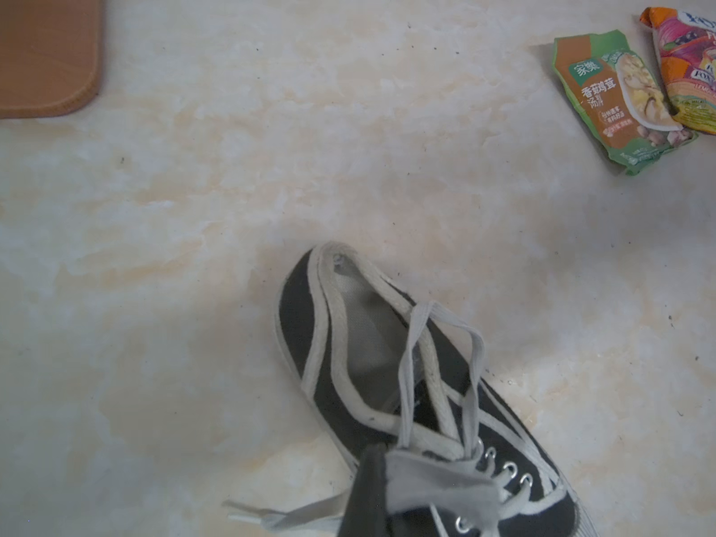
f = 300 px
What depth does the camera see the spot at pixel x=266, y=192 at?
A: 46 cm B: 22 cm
B
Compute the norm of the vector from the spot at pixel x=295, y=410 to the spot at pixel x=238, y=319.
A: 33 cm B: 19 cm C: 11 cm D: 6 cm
D
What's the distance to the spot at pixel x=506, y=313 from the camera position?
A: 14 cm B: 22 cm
B
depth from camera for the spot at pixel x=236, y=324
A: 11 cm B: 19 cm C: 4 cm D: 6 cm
B
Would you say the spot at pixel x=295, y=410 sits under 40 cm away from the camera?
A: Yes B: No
A
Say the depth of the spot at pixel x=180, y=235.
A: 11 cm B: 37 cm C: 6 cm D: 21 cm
D
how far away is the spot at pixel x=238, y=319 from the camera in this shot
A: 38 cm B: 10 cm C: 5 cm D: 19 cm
D
